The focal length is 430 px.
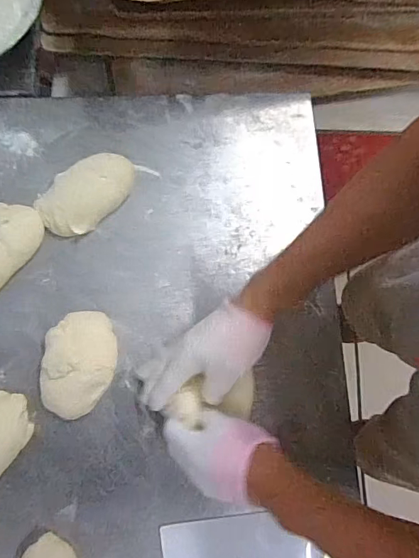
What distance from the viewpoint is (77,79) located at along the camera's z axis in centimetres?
70.9

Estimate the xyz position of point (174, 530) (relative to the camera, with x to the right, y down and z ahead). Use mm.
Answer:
(-46, 296, 493)

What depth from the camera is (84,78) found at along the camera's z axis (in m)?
0.709

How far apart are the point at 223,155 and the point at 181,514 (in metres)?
0.474

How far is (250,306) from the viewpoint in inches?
17.95

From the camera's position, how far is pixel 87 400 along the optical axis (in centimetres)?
49.4

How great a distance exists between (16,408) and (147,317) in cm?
19.7

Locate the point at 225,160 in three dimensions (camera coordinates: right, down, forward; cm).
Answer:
(1.7, -16.8, 62.2)

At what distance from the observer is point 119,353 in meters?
0.538

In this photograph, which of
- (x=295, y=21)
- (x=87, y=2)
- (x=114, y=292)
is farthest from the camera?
(x=295, y=21)

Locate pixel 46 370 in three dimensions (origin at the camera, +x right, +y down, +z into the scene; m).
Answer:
(-0.200, 0.110, 0.494)

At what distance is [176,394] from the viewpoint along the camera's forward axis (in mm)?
480

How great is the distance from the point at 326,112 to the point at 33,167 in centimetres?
61.1

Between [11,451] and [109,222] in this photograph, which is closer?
[11,451]

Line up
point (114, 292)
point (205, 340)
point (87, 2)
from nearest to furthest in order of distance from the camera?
point (205, 340) → point (114, 292) → point (87, 2)

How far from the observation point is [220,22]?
2.268 ft

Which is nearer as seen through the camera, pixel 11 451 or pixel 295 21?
pixel 11 451

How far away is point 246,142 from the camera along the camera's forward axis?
0.634 m

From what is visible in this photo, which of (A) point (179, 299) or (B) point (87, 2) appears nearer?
(A) point (179, 299)

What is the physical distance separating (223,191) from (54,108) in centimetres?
27.5

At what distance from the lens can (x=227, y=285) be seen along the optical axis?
578mm

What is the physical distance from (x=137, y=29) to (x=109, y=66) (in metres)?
0.071

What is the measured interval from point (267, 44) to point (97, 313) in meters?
0.513
